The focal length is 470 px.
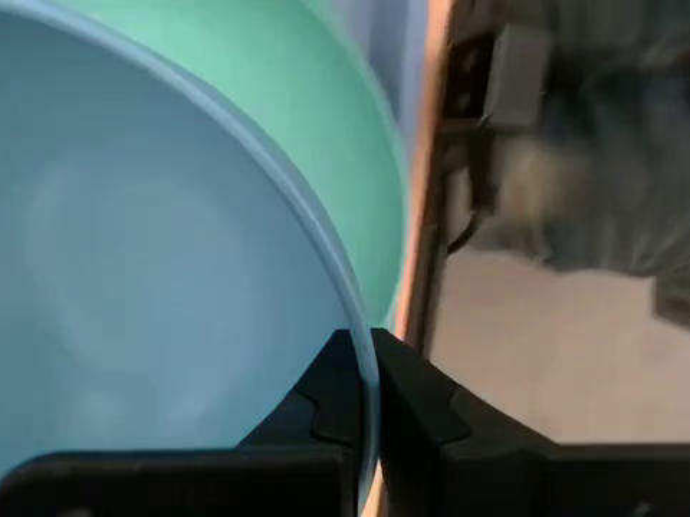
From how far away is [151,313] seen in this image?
143mm

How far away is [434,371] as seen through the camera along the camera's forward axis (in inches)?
3.29

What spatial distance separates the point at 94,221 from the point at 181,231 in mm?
27

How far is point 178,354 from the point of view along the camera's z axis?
14.5cm

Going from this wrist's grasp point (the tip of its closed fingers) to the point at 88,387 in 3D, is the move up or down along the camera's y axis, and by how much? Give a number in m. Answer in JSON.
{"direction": "down", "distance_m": 0.022}

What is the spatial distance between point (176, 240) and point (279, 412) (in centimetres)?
8.4

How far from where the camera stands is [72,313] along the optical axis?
0.465 ft

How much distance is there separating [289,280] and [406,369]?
53mm

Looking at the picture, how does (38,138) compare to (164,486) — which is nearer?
(164,486)

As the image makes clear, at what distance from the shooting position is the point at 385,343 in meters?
0.097

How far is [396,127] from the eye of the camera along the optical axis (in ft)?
0.791

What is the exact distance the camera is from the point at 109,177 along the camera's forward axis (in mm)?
127

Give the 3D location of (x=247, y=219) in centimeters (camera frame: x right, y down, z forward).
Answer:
(-2.7, -1.1, 12.7)

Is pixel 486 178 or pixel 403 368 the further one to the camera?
pixel 486 178

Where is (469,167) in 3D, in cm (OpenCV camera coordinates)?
(6.8, -5.0, 26.3)

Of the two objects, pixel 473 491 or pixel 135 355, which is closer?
pixel 473 491

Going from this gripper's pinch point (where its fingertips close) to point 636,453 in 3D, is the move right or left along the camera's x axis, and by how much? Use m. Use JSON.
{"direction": "right", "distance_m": 0.020}

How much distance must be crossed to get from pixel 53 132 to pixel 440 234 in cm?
21.0

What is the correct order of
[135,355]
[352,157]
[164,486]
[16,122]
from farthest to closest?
[352,157]
[135,355]
[16,122]
[164,486]

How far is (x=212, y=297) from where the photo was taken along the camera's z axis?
5.45 inches

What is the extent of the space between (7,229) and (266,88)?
137 millimetres

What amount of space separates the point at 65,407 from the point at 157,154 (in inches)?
3.51

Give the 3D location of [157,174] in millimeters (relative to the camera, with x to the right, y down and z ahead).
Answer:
(-52, -23, 126)

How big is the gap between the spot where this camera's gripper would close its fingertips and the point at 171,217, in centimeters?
6.5

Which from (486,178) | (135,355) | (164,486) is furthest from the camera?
(486,178)

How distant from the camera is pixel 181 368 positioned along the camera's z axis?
14.6 centimetres

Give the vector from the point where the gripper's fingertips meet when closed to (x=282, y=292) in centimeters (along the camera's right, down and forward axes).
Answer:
(-2.0, -1.1, 2.0)
